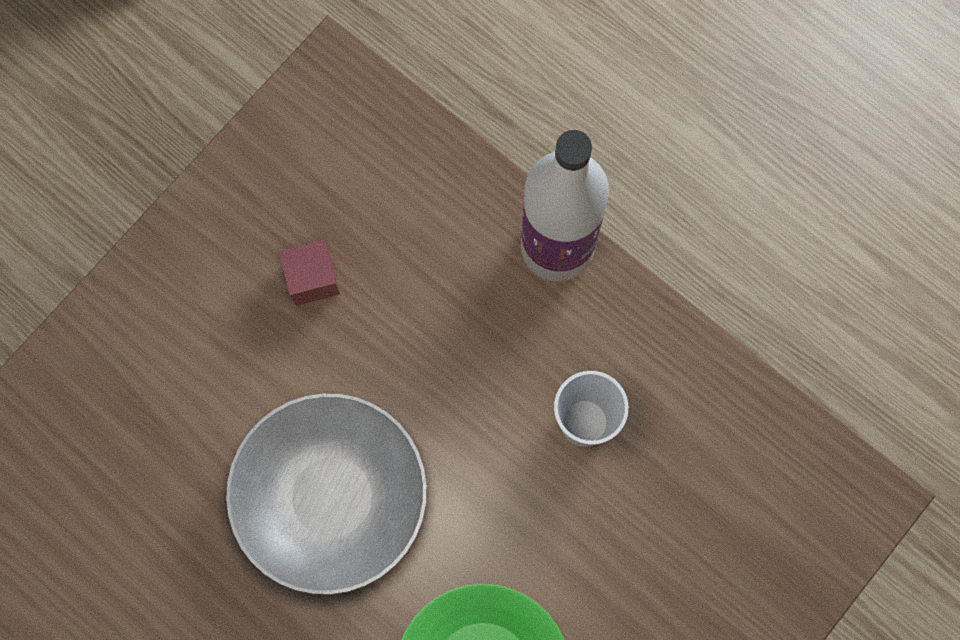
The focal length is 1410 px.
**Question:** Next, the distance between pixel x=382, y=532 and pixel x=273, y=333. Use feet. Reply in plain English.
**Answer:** 0.8 feet

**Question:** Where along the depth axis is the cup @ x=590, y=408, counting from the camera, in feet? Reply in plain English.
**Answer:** 4.6 feet.

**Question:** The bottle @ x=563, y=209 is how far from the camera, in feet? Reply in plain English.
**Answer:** Its depth is about 4.1 feet.

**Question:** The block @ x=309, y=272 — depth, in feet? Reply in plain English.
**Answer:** About 4.6 feet from the camera.

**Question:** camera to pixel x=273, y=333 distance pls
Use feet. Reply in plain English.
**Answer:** Approximately 4.7 feet.

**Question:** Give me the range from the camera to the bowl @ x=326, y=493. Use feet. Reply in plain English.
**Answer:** Its depth is about 4.6 feet.

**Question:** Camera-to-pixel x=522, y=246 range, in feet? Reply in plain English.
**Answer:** About 4.7 feet from the camera.

